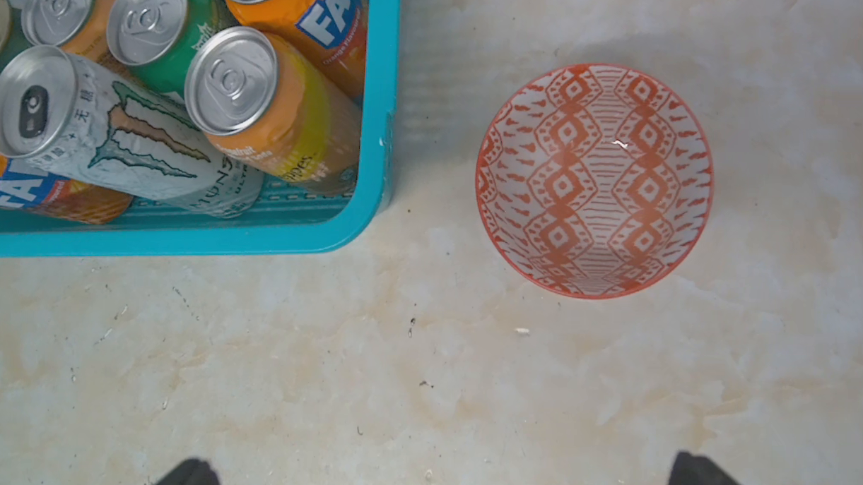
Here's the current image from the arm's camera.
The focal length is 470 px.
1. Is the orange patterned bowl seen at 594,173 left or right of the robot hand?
right
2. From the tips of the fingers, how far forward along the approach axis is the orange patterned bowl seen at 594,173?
around 19.5 cm
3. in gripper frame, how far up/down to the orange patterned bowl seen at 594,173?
down by 2.8 cm
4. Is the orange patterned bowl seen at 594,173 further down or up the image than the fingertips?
up
